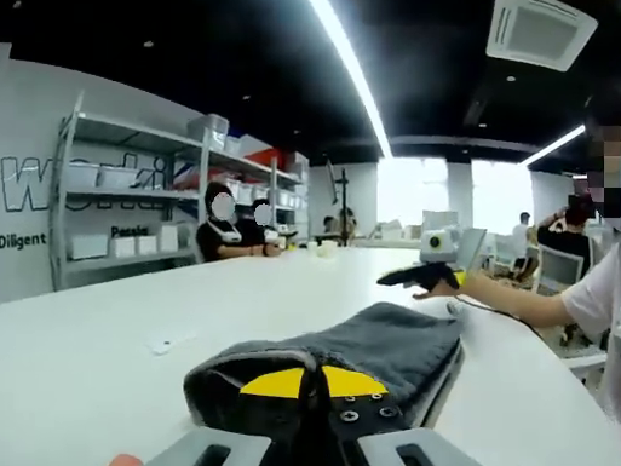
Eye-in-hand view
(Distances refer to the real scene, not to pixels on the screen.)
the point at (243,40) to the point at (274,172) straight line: 2.10 m
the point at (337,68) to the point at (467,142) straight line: 3.26 m
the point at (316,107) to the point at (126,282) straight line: 3.66 m
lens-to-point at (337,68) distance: 2.57 m
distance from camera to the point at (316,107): 3.62 m
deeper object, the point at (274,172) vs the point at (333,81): The point at (274,172)
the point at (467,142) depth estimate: 4.22 m
